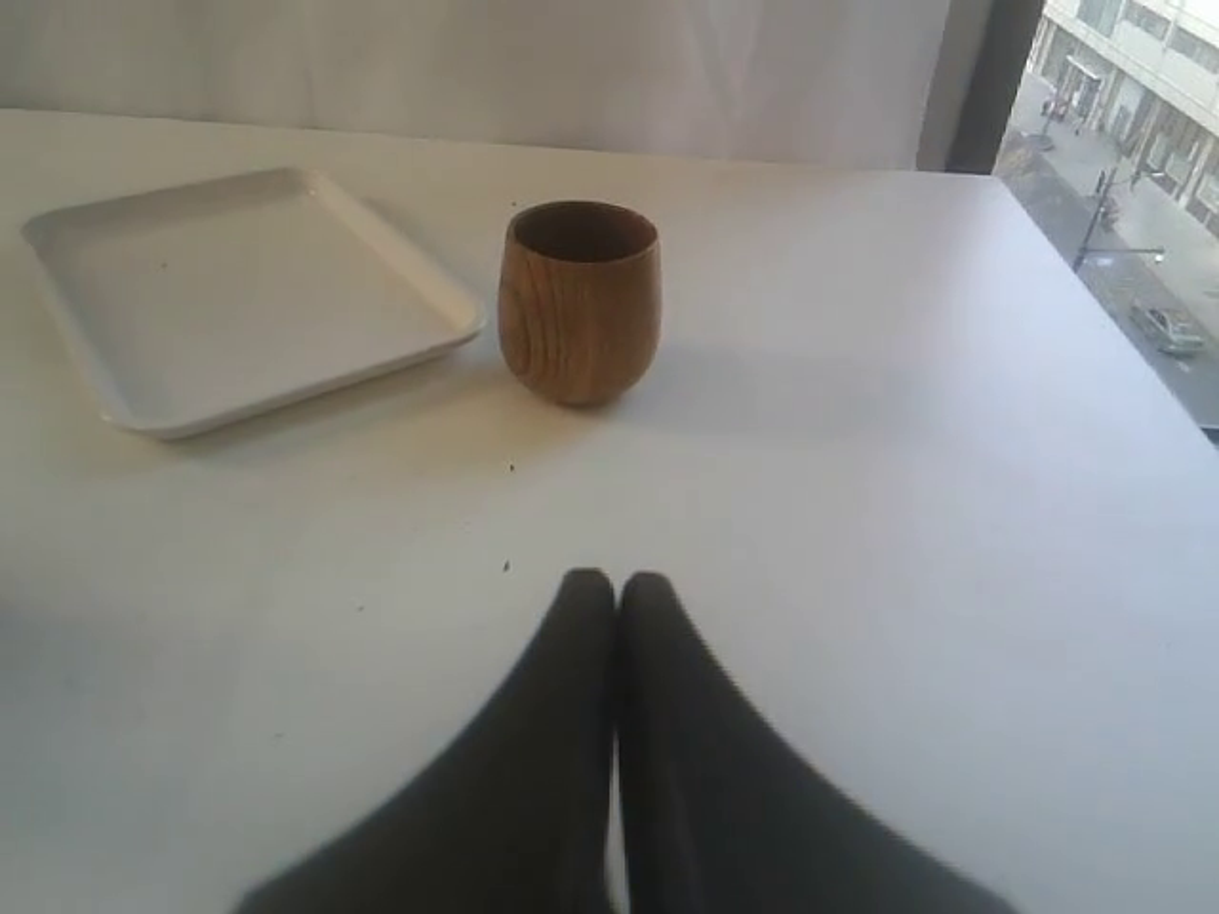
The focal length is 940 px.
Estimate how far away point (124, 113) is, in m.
0.725
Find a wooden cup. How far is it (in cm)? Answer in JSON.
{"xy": [581, 303], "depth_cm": 39.5}
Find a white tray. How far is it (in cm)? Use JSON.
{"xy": [231, 294], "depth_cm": 50.2}
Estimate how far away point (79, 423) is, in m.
0.411
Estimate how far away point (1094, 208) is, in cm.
209.4
